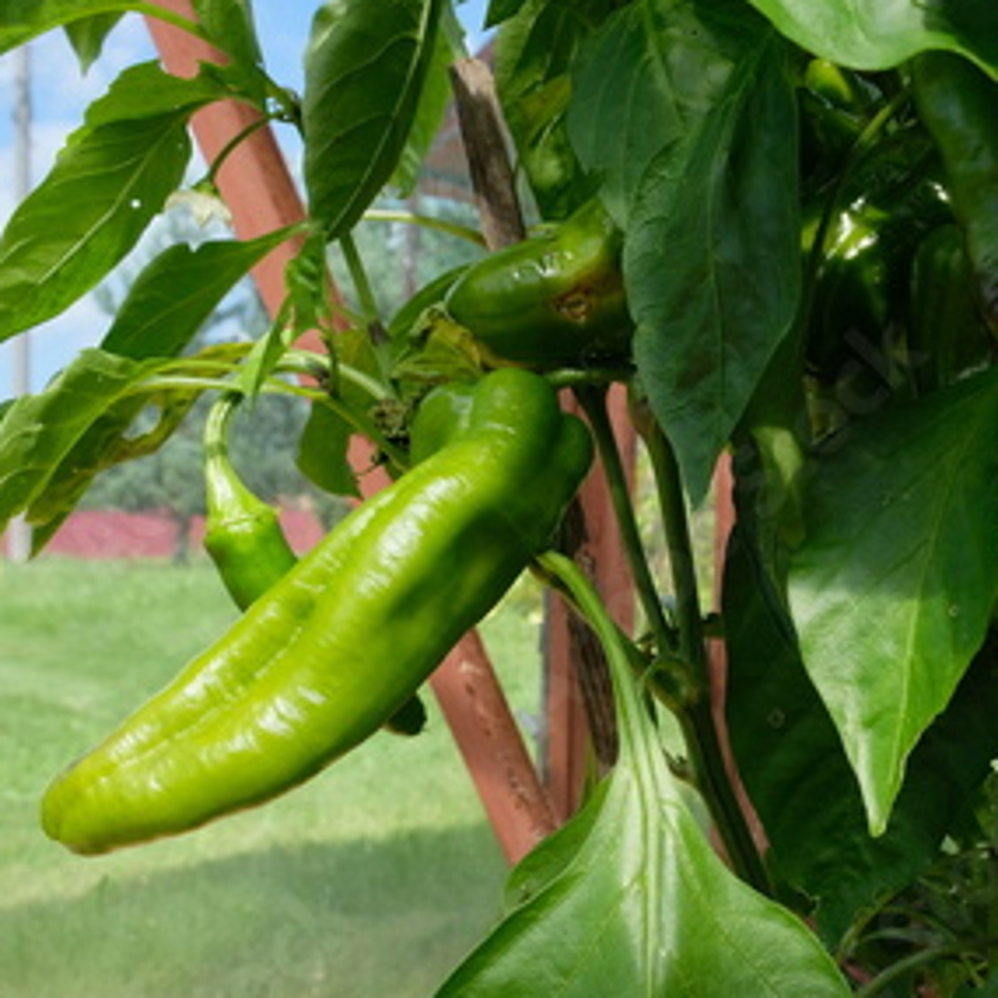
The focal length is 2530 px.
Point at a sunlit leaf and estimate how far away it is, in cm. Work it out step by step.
Position in the image: (639, 975)
Edge pixels: (470, 961), (849, 996)
Size in pixels = √((849 - 470)² + (996 - 961)²) = 381 px
True size ≈ 7.0 cm
Depth = focal length · true size / size in pixels = 2530 · 7.0 / 381 = 46.5 cm
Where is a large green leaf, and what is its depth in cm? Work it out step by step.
Position in the image: (716, 260)
Edge pixels: (691, 495), (761, 29)
Size in pixels = √((761 - 691)² + (495 - 29)²) = 471 px
True size ≈ 8.6 cm
Depth = focal length · true size / size in pixels = 2530 · 8.6 / 471 = 46.2 cm
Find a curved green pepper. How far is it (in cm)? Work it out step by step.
Position in the image: (337, 628)
Edge pixels: (85, 852), (583, 425)
Size in pixels = √((583 - 85)² + (852 - 425)²) = 656 px
True size ≈ 12.9 cm
Depth = focal length · true size / size in pixels = 2530 · 12.9 / 656 = 49.8 cm
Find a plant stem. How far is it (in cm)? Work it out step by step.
Position in the image: (702, 674)
Edge pixels: (653, 425), (744, 880)
Size in pixels = √((744 - 653)² + (880 - 425)²) = 464 px
True size ≈ 9.7 cm
Depth = focal length · true size / size in pixels = 2530 · 9.7 / 464 = 52.9 cm
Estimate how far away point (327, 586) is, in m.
0.50
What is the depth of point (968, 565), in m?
0.45
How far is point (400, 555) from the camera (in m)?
0.49
